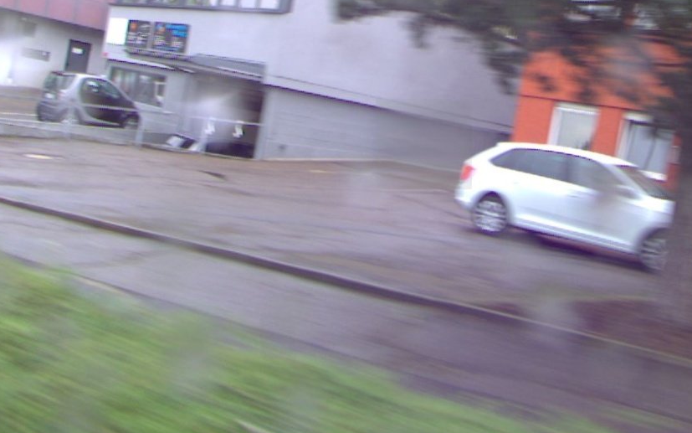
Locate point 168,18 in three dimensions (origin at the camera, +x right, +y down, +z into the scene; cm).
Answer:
(-525, -566, 2446)

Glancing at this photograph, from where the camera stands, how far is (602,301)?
7.62 meters

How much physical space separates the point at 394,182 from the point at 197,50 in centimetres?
773

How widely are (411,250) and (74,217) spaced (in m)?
3.69

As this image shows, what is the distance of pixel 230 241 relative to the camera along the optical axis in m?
8.45

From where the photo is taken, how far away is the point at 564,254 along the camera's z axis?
37.8 feet

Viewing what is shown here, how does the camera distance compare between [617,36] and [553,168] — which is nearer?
[617,36]

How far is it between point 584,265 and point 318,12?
37.8 ft

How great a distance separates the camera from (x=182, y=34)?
77.9ft

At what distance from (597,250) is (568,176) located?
4.99 feet

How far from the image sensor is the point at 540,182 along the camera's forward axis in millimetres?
11926

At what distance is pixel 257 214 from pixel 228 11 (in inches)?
496

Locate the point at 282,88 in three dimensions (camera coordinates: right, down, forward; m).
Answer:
(-1.57, -3.08, 20.50)

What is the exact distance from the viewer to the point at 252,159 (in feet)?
68.3

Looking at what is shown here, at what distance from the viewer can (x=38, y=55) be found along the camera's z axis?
3459 cm

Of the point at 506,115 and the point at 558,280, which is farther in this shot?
the point at 506,115

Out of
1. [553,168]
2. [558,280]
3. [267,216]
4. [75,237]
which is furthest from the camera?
[553,168]

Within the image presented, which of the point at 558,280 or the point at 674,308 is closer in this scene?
the point at 674,308

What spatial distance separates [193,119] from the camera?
1919cm

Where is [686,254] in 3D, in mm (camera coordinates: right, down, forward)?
(2756, 291, 6573)

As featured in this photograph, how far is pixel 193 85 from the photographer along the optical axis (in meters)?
23.3

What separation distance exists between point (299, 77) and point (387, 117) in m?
3.37

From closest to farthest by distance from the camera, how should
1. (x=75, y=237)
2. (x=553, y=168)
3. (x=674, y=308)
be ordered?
(x=674, y=308) < (x=75, y=237) < (x=553, y=168)
